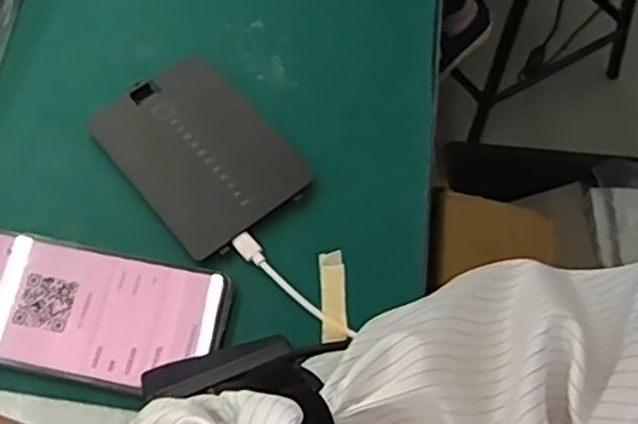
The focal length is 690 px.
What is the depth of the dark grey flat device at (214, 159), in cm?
40.5
